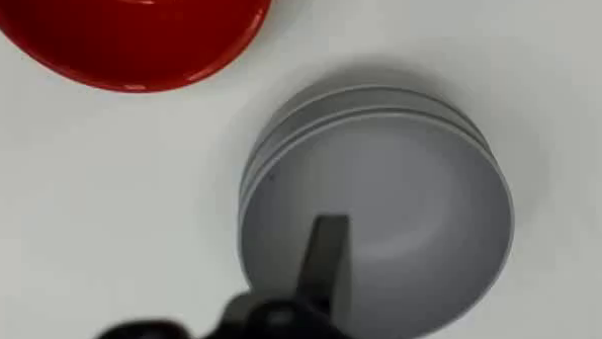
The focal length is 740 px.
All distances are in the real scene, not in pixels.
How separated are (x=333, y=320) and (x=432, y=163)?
1.318 ft

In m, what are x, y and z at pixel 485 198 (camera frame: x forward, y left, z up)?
(0.486, -0.123, -0.020)

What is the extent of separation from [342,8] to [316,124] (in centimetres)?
8.7

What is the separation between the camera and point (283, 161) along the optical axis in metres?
0.503

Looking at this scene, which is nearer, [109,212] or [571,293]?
[109,212]

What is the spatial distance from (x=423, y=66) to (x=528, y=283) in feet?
0.771

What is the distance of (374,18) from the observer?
1.620 feet

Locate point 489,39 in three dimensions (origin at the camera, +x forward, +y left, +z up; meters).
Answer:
(0.503, -0.131, 0.090)

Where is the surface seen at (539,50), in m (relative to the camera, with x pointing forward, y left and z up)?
(0.507, -0.169, 0.085)

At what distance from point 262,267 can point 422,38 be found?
188 millimetres

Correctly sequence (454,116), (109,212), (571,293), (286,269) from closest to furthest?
1. (454,116)
2. (286,269)
3. (109,212)
4. (571,293)

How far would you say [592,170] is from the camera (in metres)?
0.564

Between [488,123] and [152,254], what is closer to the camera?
[488,123]

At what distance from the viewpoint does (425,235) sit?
53.5cm

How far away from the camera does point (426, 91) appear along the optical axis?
523mm

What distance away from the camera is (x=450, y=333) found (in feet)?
2.147

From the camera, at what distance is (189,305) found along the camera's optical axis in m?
0.624

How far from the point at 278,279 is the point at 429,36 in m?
0.194

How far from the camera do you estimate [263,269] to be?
0.497 metres

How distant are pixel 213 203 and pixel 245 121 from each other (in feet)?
0.241

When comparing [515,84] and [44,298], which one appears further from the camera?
[44,298]

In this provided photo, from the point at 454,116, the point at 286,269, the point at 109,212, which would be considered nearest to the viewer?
the point at 454,116

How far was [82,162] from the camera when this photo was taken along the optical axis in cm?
55.0
